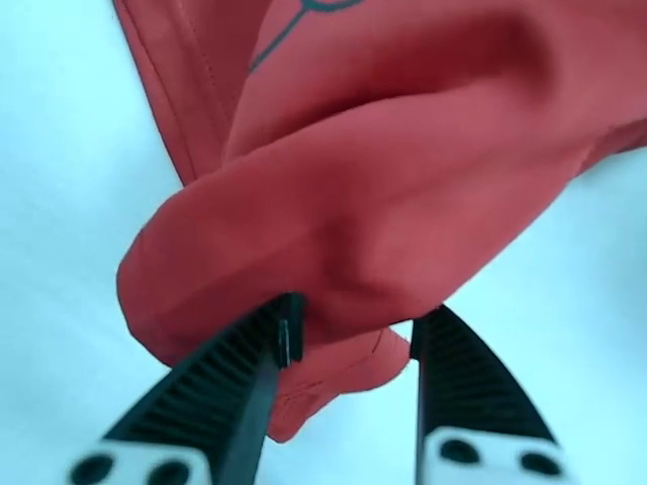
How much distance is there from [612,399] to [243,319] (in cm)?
18.0

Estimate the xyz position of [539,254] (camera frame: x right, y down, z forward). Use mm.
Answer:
(85, 4, 180)

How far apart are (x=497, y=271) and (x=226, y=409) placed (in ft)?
0.433

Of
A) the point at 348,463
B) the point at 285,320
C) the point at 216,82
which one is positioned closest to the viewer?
the point at 285,320

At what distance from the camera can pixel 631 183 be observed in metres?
0.169

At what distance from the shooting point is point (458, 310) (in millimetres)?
190

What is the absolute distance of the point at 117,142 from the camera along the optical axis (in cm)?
17.1

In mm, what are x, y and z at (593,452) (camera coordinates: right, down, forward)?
(127, 98, 215)

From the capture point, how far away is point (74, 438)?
22.1 cm

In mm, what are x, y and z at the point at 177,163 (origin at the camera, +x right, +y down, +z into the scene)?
(-54, -30, 171)

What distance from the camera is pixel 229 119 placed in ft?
0.540

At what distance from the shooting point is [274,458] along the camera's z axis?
223 millimetres

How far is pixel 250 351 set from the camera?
0.344 feet

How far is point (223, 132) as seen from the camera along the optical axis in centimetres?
16.7

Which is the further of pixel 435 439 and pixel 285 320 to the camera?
pixel 285 320

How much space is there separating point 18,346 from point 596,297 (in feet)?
0.814

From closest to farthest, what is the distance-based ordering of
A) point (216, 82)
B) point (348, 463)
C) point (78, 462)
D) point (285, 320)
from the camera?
point (78, 462)
point (285, 320)
point (216, 82)
point (348, 463)

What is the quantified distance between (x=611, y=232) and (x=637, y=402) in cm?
8.6

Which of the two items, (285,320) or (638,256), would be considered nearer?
(285,320)

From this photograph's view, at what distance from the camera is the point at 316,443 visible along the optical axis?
0.717 ft

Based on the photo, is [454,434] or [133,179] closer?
[454,434]

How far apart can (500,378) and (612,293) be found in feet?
0.401

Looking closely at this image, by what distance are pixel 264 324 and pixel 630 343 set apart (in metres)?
0.165
